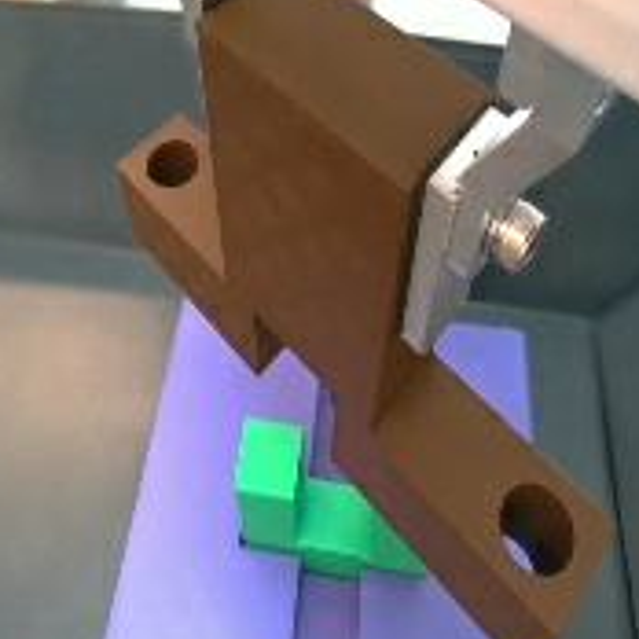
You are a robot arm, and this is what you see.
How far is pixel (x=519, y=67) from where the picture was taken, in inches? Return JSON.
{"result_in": 4}
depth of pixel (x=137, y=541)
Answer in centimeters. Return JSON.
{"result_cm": 31}
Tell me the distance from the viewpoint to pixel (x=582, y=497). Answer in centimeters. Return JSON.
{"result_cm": 15}
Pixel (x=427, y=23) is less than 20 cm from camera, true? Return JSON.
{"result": false}
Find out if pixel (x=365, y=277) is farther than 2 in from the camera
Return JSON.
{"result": true}
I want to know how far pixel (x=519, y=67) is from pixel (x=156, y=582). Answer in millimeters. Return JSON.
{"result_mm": 277}
